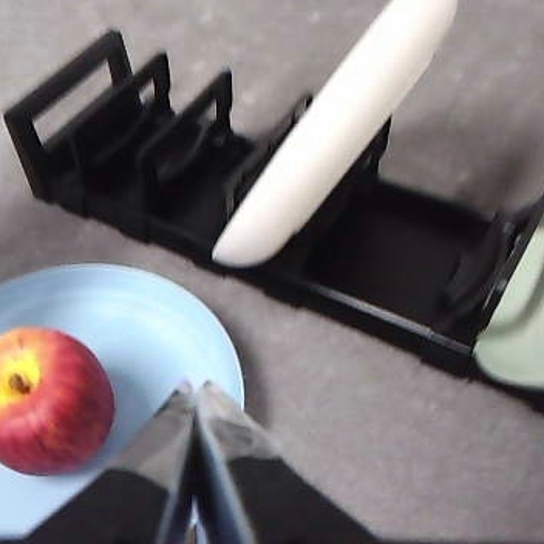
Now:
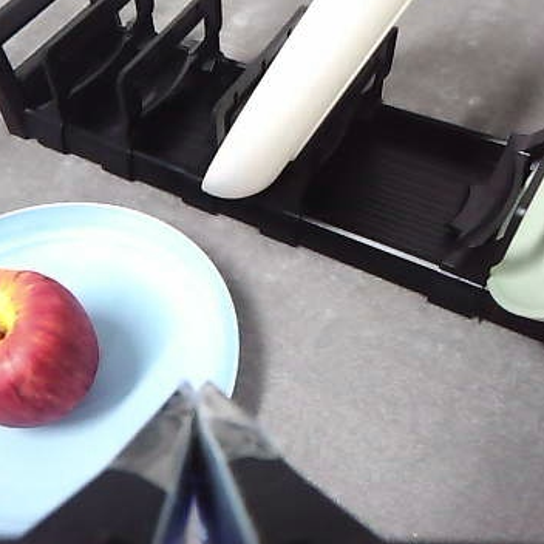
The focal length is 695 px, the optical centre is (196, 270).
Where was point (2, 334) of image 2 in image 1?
[27, 389]
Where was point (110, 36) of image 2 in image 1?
[131, 113]
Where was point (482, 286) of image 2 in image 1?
[471, 349]
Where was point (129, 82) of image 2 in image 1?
[147, 157]
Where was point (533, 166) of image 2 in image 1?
[516, 240]
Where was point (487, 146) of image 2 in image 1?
[474, 220]
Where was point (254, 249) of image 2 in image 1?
[260, 310]
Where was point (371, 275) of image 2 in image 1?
[369, 336]
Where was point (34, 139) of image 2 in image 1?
[58, 204]
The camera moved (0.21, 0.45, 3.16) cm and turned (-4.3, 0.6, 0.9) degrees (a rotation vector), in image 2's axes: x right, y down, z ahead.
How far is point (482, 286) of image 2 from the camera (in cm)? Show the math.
Same point in image 1: (471, 349)
Lens distortion: small
Without the rotation = (471, 349) rotated by (4.3, -0.6, -0.9) degrees = (462, 292)
Shift in x = 462 - 482 = -20 px
Pixels from centre = 462 - 196 = 266 px
Depth = (focal length * move right - pixels from centre * move ahead) / shift = (695 * 0.21 - 266 * 3.16) / (-20) = (145.95 - 840.56) / (-20) = -694.61 / (-20) = 34.7 cm
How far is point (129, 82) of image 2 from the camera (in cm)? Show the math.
Same point in image 1: (147, 157)
Lens distortion: small
Without the rotation = (147, 157) rotated by (4.3, -0.6, -0.9) degrees = (137, 103)
Shift in y = 103 - 82 = 21 px
Pixels from centre = 103 - 270 = -167 px
Depth = (focal length * move down - pixels from centre * move ahead) / shift = (695 * 0.45 - (-167) * 3.16) / 21 = (312.75 - (-527.72)) / 21 = 840.47 / 21 = 40.0 cm
